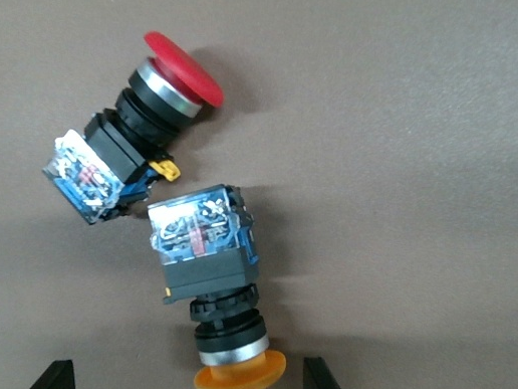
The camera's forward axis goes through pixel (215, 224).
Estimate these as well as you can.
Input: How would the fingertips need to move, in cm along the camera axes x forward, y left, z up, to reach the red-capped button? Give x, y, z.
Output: (-2.6, 0.1, 11.4)
